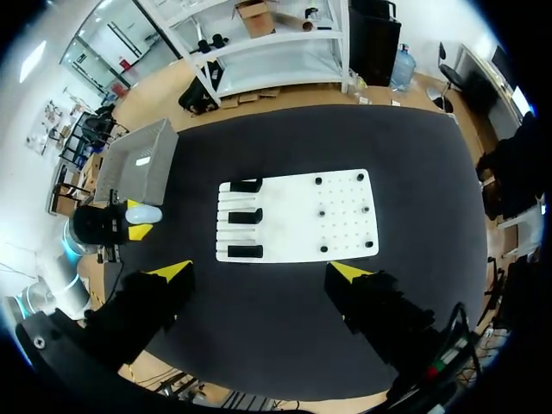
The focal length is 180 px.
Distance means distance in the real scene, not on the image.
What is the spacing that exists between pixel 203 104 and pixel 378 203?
167.5 centimetres

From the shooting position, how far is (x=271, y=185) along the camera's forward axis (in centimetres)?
34.5

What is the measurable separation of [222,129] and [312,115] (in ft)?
0.727

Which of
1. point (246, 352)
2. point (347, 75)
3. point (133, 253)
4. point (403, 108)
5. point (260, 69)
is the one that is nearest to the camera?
point (246, 352)

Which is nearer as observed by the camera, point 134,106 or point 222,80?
point 222,80

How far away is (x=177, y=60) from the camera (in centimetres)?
237.3

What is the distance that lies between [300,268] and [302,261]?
0.013m

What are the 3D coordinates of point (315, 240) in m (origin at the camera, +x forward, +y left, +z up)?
(0.296, -0.084, -0.066)

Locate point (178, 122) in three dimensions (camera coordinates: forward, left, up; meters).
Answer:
(1.636, 0.916, 0.823)

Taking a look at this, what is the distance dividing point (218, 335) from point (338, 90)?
1.721 metres

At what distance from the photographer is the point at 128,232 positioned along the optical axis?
0.221 metres

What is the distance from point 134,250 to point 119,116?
11.673 ft

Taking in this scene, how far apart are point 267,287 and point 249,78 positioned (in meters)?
1.624

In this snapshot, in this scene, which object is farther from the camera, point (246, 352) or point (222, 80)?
point (222, 80)

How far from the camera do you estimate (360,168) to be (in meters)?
0.315

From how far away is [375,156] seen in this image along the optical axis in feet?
1.025

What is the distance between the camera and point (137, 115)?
2.048 m

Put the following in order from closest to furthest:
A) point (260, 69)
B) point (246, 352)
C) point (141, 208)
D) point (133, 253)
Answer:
point (141, 208)
point (246, 352)
point (133, 253)
point (260, 69)

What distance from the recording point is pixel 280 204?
0.329 metres

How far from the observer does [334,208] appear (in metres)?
0.303

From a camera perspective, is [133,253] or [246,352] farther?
[133,253]

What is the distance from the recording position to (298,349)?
0.811ft

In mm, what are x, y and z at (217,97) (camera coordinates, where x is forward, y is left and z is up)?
(1418, 430, 942)
